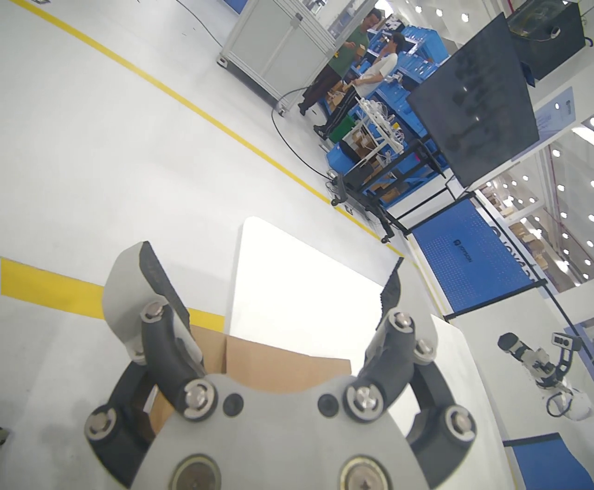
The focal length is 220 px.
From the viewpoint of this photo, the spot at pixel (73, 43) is 104.2 cm away.
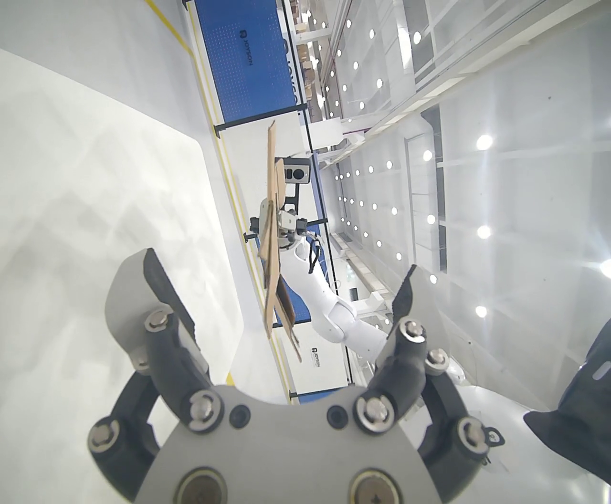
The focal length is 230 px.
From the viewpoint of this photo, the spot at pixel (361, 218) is 739.1 cm away.
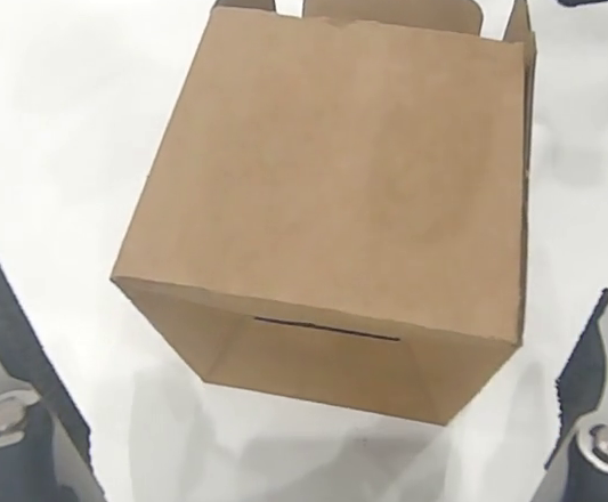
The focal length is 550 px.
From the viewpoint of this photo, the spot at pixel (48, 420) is 8.1 cm away.
